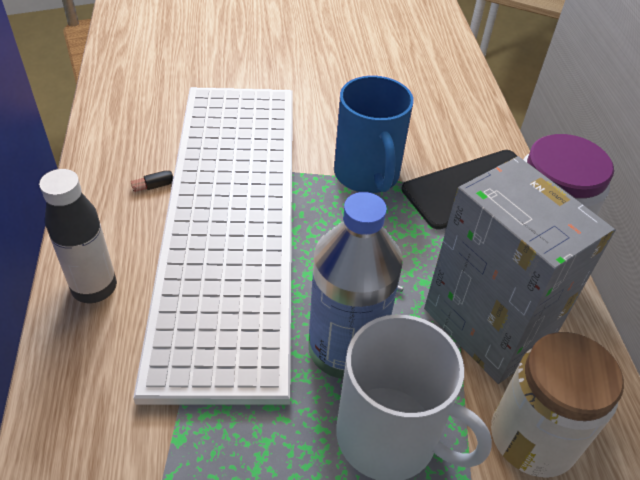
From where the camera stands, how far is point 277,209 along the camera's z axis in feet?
2.291

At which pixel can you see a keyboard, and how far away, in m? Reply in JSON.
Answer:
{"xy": [225, 257], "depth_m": 0.653}

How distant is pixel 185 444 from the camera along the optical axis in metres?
0.538

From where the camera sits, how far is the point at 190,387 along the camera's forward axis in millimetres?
557

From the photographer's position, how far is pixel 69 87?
2328 millimetres

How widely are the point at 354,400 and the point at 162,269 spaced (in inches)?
10.24

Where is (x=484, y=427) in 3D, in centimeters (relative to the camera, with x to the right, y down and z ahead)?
(11.5, 13.1, 46.3)

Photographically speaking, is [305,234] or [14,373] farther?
[305,234]

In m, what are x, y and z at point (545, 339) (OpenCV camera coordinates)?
(0.168, 0.074, 0.493)

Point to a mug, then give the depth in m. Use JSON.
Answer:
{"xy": [405, 383], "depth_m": 0.563}

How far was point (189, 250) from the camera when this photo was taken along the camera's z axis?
653mm

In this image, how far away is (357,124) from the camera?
679 mm

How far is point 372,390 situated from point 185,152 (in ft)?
1.146

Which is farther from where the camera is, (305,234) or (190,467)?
(305,234)

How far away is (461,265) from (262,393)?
199 millimetres

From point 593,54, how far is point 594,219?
0.787 m

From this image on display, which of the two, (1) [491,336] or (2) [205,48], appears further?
(2) [205,48]

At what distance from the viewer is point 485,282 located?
541 mm

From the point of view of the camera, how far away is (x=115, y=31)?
3.092 feet
